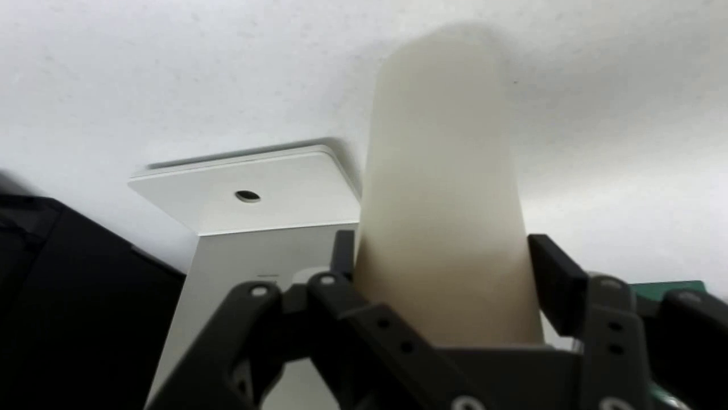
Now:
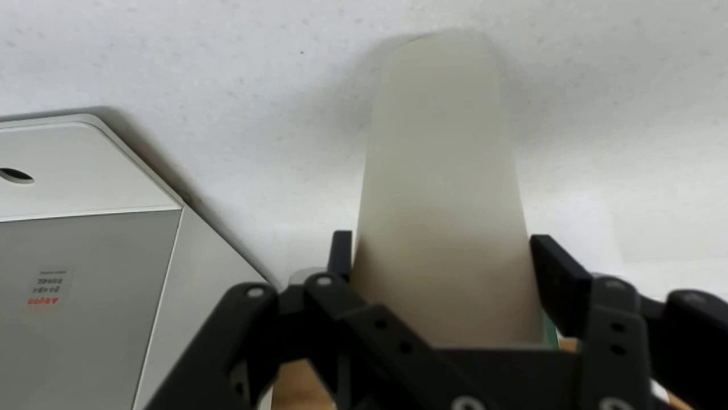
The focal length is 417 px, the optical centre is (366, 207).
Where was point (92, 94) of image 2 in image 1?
[325, 128]
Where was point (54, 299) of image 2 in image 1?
hidden
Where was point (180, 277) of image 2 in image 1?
hidden
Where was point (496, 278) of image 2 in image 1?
moved
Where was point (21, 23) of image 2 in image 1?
[293, 78]
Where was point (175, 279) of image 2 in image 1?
hidden
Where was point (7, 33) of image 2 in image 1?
[279, 86]
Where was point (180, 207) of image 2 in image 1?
hidden
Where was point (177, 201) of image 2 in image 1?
hidden
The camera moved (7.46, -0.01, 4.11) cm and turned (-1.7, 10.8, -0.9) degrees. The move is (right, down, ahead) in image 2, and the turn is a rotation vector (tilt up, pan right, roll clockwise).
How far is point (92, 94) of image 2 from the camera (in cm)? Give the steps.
Same point in image 1: (325, 128)
Lens distortion: small
Corrected for the turn = (325, 128) rotated by (1.7, -10.8, 0.9) degrees = (244, 111)
Disparity in x = 244 − 92 = 152 px
Pixels from centre = 244 − 366 = -122 px
Depth = (focal length × move right − pixels from centre × move ahead) ÷ disparity = (417 × 7.46 − (-122) × 4.11) ÷ 152 = (3110.82 − (-501.42)) ÷ 152 = 3612.24 ÷ 152 = 23.8 cm
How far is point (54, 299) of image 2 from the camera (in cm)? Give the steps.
Same point in image 1: hidden, so can't triangulate
Depth ≈ 29.0 cm
